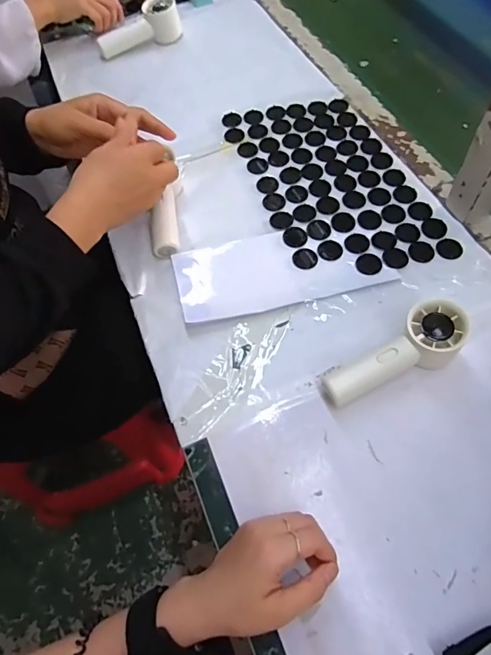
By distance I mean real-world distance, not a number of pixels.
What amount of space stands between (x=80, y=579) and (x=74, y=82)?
1035 mm

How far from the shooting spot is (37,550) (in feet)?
3.44

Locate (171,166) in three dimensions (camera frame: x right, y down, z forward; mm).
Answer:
(-84, -184, 507)

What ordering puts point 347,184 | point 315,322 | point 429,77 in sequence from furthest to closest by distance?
point 429,77 > point 347,184 > point 315,322

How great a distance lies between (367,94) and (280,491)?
23.37 inches

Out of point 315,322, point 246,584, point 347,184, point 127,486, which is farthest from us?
point 127,486

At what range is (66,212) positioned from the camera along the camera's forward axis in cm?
42.9

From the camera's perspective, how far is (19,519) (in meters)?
1.08

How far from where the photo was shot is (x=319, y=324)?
1.618 feet

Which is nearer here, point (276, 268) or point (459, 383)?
point (459, 383)

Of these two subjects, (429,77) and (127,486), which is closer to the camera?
(429,77)

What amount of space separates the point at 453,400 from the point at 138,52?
0.77 metres

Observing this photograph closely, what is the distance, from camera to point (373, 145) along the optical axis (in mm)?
627

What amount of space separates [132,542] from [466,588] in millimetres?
880

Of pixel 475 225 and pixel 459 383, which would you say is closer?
pixel 459 383

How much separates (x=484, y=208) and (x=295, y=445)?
366 millimetres

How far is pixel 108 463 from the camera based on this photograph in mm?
1142

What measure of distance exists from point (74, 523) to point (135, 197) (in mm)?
908

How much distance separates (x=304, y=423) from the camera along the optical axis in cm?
43.9

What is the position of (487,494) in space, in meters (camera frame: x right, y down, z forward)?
(0.219, 0.151, 0.402)

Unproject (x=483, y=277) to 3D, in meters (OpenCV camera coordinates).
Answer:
(0.271, -0.057, 0.506)

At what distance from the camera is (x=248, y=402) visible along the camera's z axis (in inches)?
17.94

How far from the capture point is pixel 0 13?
0.71 m
